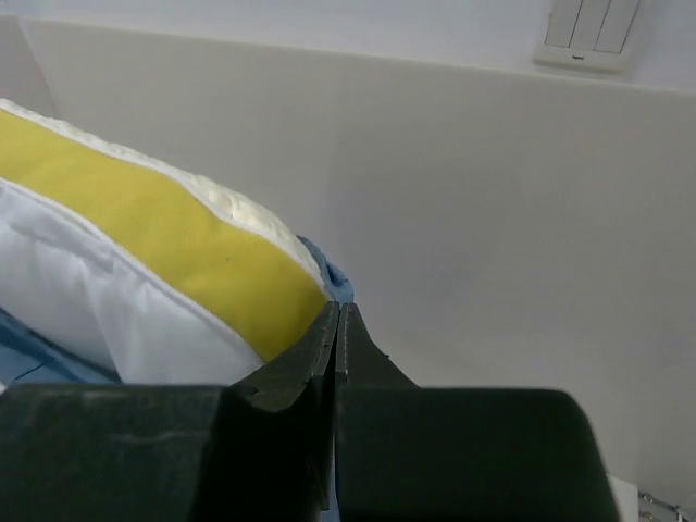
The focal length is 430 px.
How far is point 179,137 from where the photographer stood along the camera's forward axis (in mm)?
689

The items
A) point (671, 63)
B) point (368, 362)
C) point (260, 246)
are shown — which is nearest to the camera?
point (368, 362)

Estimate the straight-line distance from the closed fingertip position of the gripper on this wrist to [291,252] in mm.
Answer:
38

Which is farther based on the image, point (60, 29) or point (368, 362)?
point (60, 29)

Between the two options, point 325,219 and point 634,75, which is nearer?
point 634,75

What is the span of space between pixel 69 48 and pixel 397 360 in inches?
29.90

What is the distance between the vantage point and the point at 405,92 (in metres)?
0.475

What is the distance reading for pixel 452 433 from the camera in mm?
31

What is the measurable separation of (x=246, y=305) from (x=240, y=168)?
0.547 metres

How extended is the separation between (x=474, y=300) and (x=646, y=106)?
30.4 centimetres

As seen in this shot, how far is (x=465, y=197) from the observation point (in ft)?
1.678

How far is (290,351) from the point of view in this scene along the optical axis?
0.098 metres

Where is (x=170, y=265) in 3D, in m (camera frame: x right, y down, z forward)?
(-0.070, 0.003, 0.158)

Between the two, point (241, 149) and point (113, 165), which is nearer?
point (113, 165)

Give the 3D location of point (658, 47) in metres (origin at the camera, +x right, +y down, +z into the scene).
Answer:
(0.257, -0.180, 0.361)

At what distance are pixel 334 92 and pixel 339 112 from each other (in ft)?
0.078

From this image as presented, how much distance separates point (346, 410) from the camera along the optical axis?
3.2cm

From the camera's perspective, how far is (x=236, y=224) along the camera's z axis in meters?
0.174

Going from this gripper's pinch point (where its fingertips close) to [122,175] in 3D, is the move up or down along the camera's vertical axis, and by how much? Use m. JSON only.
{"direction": "up", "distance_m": 0.056}

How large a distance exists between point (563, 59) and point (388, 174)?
0.747 ft

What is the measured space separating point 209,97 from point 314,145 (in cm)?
18.1

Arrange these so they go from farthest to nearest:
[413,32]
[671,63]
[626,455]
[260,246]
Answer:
[626,455] → [413,32] → [671,63] → [260,246]

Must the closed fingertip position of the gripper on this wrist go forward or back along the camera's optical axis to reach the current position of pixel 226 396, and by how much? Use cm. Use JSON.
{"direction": "back", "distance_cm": 11.5}

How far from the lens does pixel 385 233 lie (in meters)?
0.597

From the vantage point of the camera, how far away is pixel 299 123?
0.563 m

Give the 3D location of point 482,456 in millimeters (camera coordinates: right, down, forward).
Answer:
(9, 14, 30)

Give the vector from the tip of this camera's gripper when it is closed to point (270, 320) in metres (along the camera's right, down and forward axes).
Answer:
(-0.027, 0.004, 0.010)
